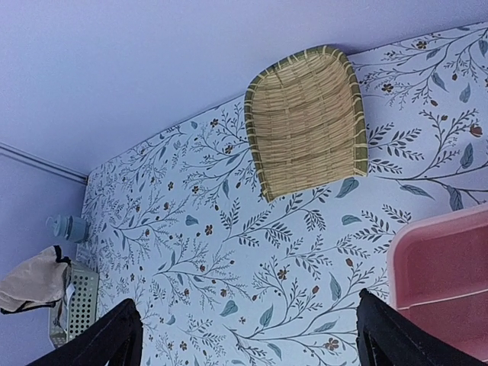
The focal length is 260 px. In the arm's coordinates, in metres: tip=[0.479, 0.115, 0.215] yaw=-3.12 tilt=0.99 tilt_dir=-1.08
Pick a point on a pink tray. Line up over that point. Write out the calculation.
Pink tray: at (438, 255)
Going straight down, the gripper lands at: (356, 288)
Gap right in the picture ≈ 0.092 m
Gap up in the picture ≈ 0.020 m
Picture right, in the arm's axes = (cos(yaw), sin(yaw)) = (cos(-3.12), sin(-3.12)) = (-1.000, -0.022)
Picture up, in the arm's axes = (-sin(yaw), cos(yaw)) = (0.022, -1.000)
Move = gap right × picture right + gap up × picture up = 0.092 × (-1.000, -0.022) + 0.020 × (0.022, -1.000) = (-0.092, -0.022) m
Goal = tip + move = (0.479, 0.115) + (-0.092, -0.022) = (0.387, 0.093) m
Distance to move = √((-0.092)² + (-0.022)²) = 0.095 m
Lined up already (within 0.02 m)? 0.095 ≥ 0.02, so no
